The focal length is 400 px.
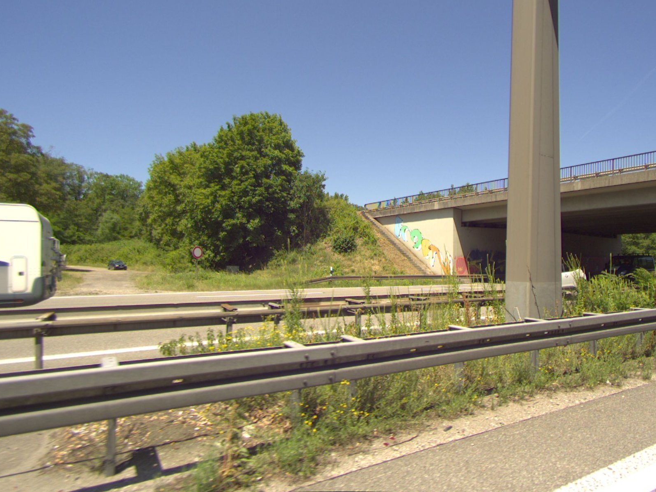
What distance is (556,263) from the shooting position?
6674mm

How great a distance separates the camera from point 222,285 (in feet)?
75.3

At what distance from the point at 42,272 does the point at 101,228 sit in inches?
63.0

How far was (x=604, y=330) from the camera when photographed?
201 inches

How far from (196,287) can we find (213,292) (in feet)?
15.5

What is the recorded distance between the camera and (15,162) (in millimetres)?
44553

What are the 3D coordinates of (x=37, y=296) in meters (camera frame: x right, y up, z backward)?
(-6.89, -1.15, -9.88)

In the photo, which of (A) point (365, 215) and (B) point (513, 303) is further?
(A) point (365, 215)

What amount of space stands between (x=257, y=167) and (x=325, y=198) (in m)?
9.31

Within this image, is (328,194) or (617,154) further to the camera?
(328,194)

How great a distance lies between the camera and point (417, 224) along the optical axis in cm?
3759

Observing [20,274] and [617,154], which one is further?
[617,154]

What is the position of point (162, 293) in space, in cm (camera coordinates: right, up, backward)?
(-722, -200, -1796)

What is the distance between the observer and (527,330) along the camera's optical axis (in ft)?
14.6

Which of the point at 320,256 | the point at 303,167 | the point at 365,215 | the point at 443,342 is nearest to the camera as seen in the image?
the point at 443,342

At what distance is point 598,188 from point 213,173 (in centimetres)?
3194

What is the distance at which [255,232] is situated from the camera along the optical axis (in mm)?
35950

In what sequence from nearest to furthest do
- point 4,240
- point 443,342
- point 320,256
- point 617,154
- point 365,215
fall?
point 443,342, point 4,240, point 617,154, point 320,256, point 365,215

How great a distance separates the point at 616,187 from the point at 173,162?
4241 cm

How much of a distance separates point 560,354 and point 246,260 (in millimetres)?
36081

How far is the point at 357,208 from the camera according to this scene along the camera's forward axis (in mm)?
46988

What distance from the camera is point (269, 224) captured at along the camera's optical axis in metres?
40.6

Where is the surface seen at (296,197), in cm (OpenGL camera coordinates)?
(-280, 422, -3632)
